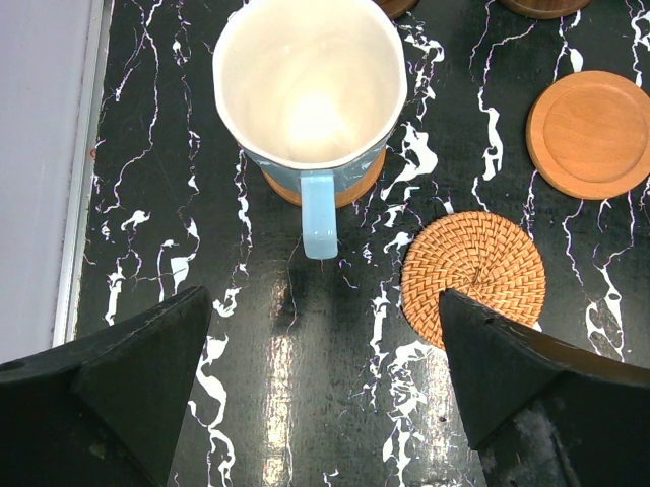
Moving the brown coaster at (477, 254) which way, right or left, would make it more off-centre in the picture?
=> right
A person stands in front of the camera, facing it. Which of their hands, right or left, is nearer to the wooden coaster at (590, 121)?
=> left
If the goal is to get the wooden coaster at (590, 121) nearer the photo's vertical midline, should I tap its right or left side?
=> right
